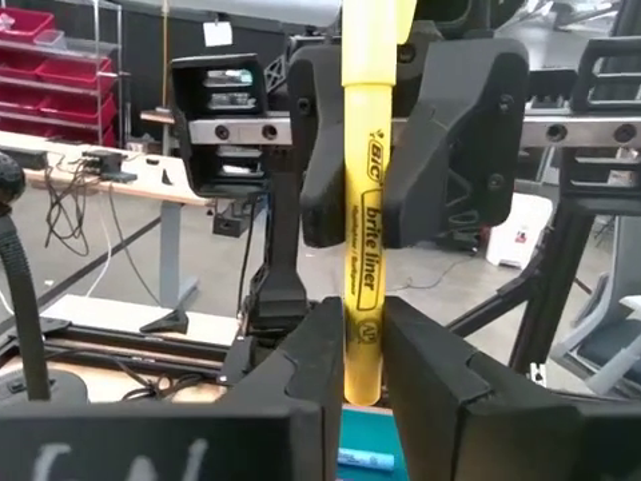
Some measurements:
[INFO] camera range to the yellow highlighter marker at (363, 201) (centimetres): 9
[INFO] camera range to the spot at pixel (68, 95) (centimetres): 439
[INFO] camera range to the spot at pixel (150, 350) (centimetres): 67
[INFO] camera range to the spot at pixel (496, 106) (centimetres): 13
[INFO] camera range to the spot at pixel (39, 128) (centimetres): 444
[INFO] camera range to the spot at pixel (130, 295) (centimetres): 244
